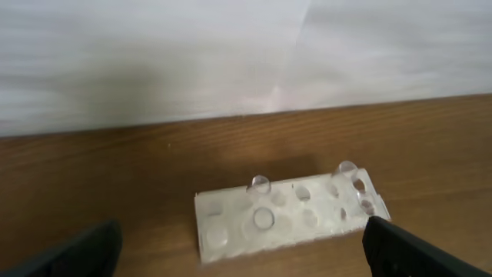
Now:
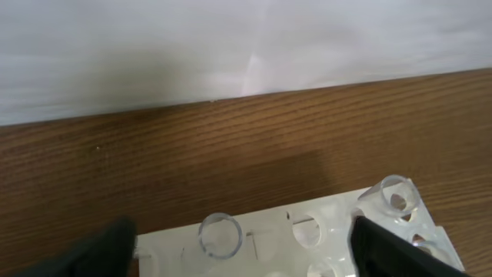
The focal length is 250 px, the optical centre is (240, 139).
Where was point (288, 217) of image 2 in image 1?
[292, 187]
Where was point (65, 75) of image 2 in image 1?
[157, 98]
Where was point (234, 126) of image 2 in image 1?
[259, 134]
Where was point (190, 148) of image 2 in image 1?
[229, 147]
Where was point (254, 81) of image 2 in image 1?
[274, 103]
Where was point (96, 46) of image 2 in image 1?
[180, 82]
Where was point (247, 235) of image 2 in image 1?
[273, 193]
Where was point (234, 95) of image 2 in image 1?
[259, 112]
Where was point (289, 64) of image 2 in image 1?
[299, 92]
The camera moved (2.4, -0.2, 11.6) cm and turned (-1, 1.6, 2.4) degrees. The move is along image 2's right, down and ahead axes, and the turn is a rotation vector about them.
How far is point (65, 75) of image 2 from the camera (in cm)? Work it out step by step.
Match in image 1: (157, 98)
Lens distortion: small
Without the rotation = (157, 98) rotated by (1, -1.6, -2.4) degrees = (147, 97)
Disparity in x = 147 - 65 = 82 px
Pixels from centre = 147 - 240 = -93 px
Depth = (focal length * move right - pixels from centre * move ahead) / disparity = (250 * 2.4 - (-93) * 11.6) / 82 = (600 - (-1078.8)) / 82 = 1678.8 / 82 = 20.5 cm
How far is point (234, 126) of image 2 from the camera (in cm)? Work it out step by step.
Match in image 1: (259, 134)
Lens distortion: small
Without the rotation = (259, 134) rotated by (1, -1.6, -2.4) degrees = (252, 129)
Disparity in x = 252 - 234 = 18 px
Pixels from centre = 252 - 240 = 12 px
Depth = (focal length * move right - pixels from centre * move ahead) / disparity = (250 * 2.4 - 12 * 11.6) / 18 = (600 - 139.2) / 18 = 460.8 / 18 = 25.6 cm
